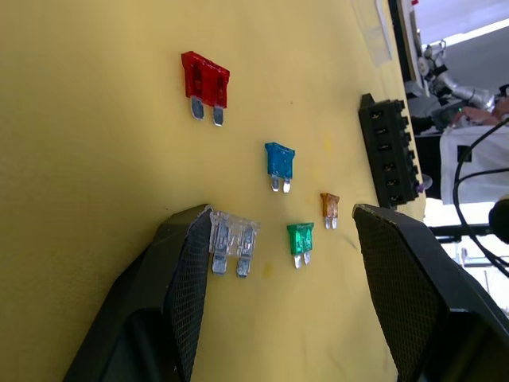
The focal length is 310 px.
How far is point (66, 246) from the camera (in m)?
0.064
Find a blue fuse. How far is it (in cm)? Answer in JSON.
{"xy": [279, 161], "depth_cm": 13.6}
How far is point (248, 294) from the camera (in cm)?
10.7
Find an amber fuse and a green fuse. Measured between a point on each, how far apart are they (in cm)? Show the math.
Amber fuse: at (329, 207), depth ≈ 17.5 cm
Green fuse: at (300, 236), depth ≈ 14.0 cm
Difference in the image plane ≈ 2.4 cm
Depth difference = 17.5 - 14.0 = 3.5 cm
Distance = sqrt(difference in the image plane^2 + depth difference^2) = sqrt(2.4^2 + 3.5^2) = 4.2 cm
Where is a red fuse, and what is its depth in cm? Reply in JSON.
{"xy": [205, 81], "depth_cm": 10.2}
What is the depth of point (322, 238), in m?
0.167
